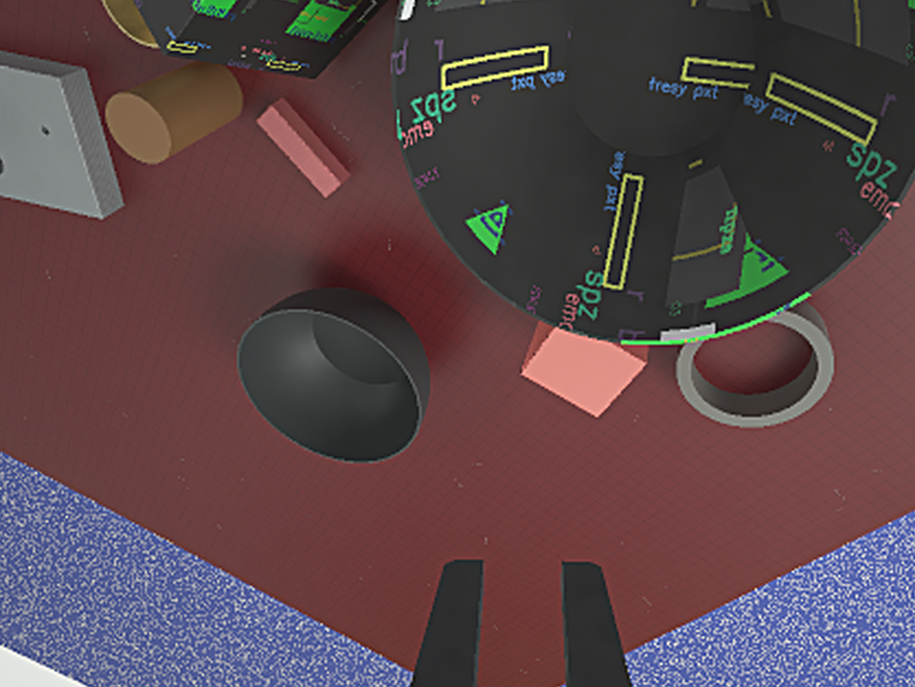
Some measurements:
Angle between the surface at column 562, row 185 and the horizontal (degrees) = 56
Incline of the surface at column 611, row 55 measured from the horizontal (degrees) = 0
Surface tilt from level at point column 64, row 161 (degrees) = 0
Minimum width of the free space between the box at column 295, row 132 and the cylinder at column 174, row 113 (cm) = 1.7
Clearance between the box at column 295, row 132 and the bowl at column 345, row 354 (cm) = 5.8
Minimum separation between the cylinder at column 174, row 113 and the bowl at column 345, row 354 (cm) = 10.3
